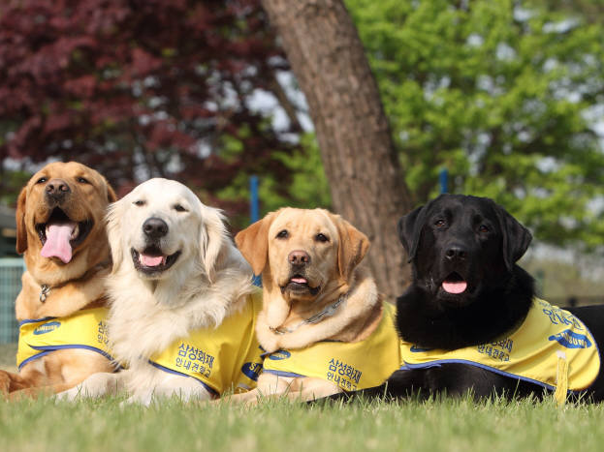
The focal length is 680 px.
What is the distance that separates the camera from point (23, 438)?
88.8 inches

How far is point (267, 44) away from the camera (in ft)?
45.9

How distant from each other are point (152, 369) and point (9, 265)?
8.48 meters

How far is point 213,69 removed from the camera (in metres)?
13.2

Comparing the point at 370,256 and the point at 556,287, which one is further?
the point at 556,287

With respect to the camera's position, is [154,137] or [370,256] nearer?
[370,256]

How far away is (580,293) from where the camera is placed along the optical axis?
71.1 feet

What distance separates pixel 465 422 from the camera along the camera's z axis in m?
2.72

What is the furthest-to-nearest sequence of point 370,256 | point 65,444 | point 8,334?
1. point 8,334
2. point 370,256
3. point 65,444

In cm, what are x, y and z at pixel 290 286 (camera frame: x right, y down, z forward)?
(-7, 34, 387)

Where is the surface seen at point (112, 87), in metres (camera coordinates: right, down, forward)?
(-3.63, -2.66, 12.96)

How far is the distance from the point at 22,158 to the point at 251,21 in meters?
5.34

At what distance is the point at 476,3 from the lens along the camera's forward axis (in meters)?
19.6

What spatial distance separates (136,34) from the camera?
12759 millimetres

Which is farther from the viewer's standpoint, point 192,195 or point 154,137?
point 154,137

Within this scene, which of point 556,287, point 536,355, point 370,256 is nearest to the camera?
point 536,355

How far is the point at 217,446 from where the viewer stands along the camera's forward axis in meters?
2.20

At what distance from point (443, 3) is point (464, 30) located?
104 cm

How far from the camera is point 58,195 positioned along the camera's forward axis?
13.3ft

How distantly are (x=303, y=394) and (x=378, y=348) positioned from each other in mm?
605

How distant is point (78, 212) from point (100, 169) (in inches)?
364

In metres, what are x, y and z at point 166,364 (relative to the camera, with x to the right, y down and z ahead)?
(-0.78, 0.80, 3.88)

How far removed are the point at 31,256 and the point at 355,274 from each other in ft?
6.74
